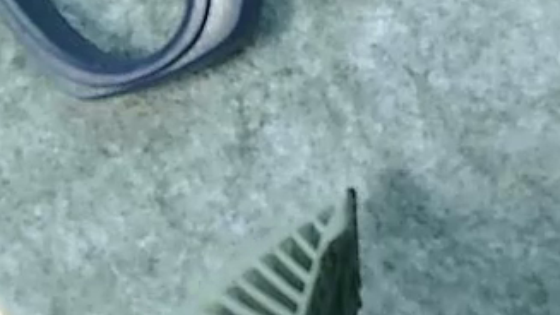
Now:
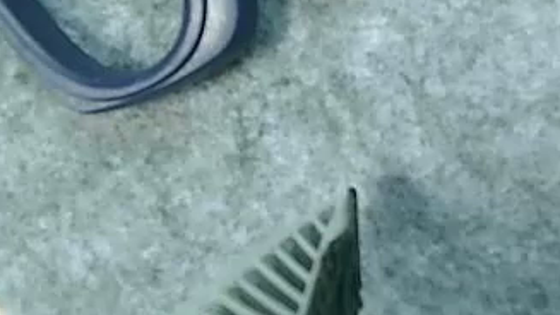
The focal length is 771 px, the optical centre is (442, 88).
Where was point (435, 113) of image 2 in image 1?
[439, 106]
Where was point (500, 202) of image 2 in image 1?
[502, 198]
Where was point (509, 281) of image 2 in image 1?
[509, 276]
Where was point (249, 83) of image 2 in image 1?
[250, 72]
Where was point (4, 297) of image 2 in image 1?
out of view
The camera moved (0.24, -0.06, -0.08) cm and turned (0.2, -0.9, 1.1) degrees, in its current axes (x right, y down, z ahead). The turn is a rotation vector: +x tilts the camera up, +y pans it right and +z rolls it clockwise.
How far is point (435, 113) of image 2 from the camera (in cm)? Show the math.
Match in image 1: (439, 106)
Lens distortion: small
With the camera's turn undone = (439, 106) rotated by (-0.2, 0.9, -1.1) degrees = (451, 109)
Parallax in x = 451 - 435 = 16 px
Pixels from centre = 451 - 442 = 9 px
Depth = (focal length * move right - pixels from centre * move ahead) / parallax = (771 * 0.24 - 9 * (-0.08)) / 16 = (185.04 - (-0.72)) / 16 = 185.76 / 16 = 11.6 cm
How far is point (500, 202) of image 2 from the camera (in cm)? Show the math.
Match in image 1: (502, 198)
Lens distortion: small
With the camera's turn undone = (502, 198) rotated by (-0.2, 0.9, -1.1) degrees = (516, 200)
Parallax in x = 516 - 500 = 16 px
Pixels from centre = 516 - 442 = 74 px
Depth = (focal length * move right - pixels from centre * move ahead) / parallax = (771 * 0.24 - 74 * (-0.08)) / 16 = (185.04 - (-5.92)) / 16 = 190.96 / 16 = 11.9 cm
